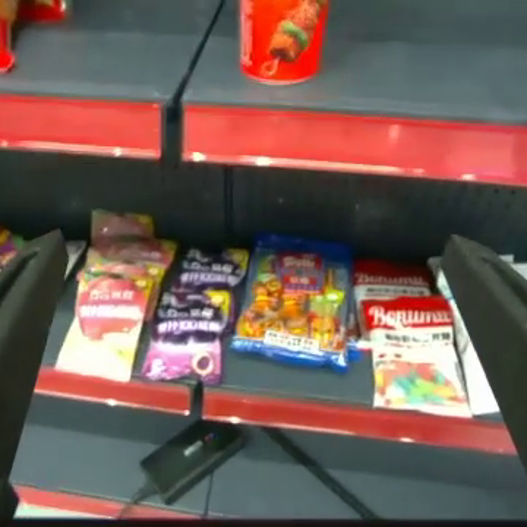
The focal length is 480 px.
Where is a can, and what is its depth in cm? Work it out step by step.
Location: (283, 24)
Edges: (240, 42), (322, 42)
Span in the image = 322 − 240 = 82 px
True span ≈ 6.3 cm
Depth = focal length × true span ÷ span in the image = 480 × 6.3 ÷ 82 = 36.9 cm
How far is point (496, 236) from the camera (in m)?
0.754
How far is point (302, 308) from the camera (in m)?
0.697
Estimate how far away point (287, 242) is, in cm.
77.7
